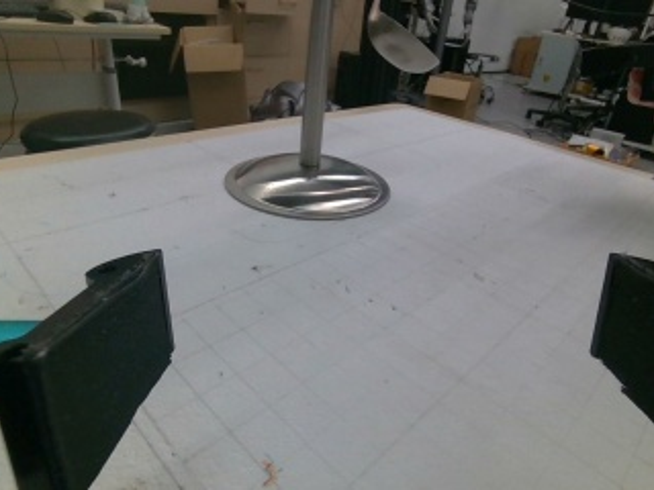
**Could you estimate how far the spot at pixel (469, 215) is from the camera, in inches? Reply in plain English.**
Seen from the camera, the spot at pixel (469, 215) lies at a depth of 15.4 inches.

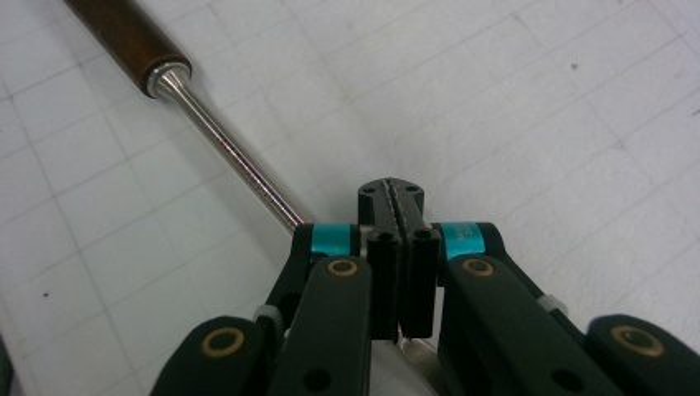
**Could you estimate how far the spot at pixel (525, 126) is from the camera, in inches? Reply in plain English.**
Seen from the camera, the spot at pixel (525, 126) lies at a depth of 4.7 inches.

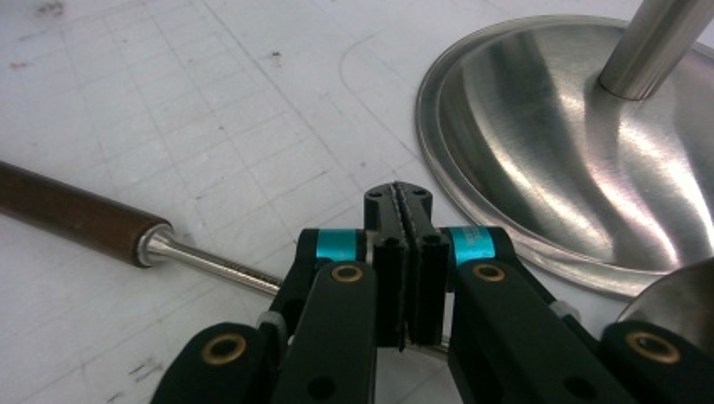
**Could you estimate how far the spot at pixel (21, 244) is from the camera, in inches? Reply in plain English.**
Seen from the camera, the spot at pixel (21, 244) lies at a depth of 5.1 inches.

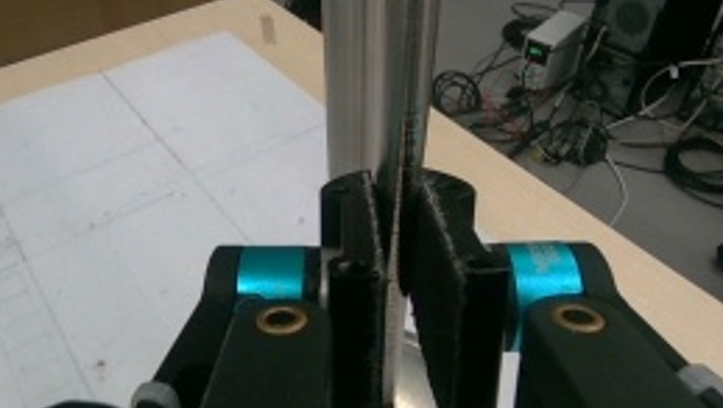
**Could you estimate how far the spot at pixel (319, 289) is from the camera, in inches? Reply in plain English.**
Seen from the camera, the spot at pixel (319, 289) lies at a depth of 3.3 inches.

